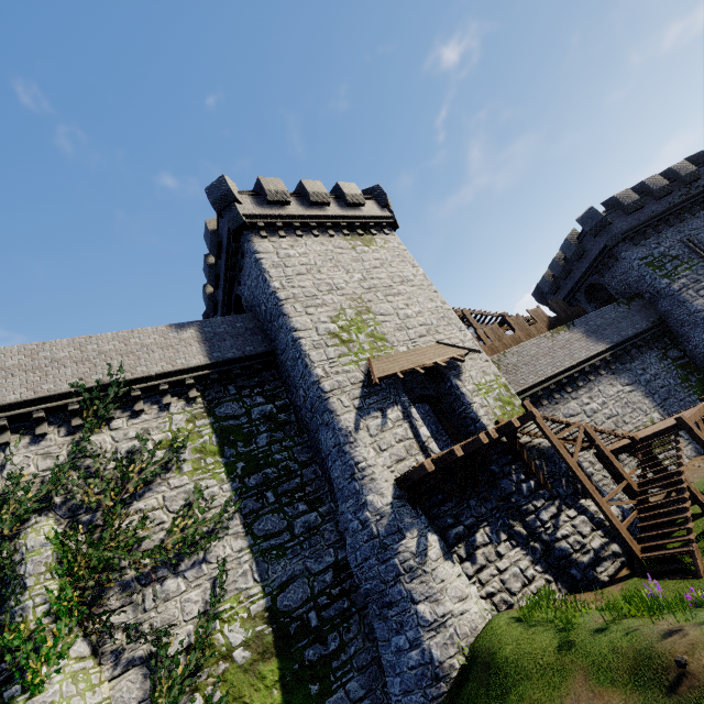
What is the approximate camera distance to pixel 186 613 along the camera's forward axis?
1101cm

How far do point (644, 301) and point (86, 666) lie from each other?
34270mm

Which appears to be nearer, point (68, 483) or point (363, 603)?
point (68, 483)

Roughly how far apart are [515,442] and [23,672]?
1681cm

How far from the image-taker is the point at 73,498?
37.4ft

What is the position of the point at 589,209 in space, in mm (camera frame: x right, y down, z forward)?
(17415, -10465, 25859)

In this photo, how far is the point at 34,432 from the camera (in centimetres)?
1242

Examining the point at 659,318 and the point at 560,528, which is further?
the point at 659,318

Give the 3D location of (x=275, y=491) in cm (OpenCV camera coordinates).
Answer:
(-304, 553, 1398)

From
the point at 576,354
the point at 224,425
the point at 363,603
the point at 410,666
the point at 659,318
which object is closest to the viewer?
the point at 410,666

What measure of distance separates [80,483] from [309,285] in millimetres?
11730

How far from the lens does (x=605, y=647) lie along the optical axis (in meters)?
7.38

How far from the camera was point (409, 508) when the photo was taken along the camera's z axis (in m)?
12.0

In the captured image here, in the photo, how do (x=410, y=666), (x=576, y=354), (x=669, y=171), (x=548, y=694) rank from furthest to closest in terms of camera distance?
(x=669, y=171) > (x=576, y=354) > (x=410, y=666) > (x=548, y=694)

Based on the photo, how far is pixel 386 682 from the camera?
460 inches

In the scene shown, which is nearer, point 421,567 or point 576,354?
point 421,567

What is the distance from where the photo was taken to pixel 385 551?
436 inches

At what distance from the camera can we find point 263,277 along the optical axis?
16719 mm

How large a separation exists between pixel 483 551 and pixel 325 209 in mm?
18480

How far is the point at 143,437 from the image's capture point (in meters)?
13.5

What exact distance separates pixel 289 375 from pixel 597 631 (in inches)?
505

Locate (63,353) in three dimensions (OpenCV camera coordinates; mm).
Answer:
(-11343, 65, 13828)

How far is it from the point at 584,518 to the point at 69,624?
17.3m
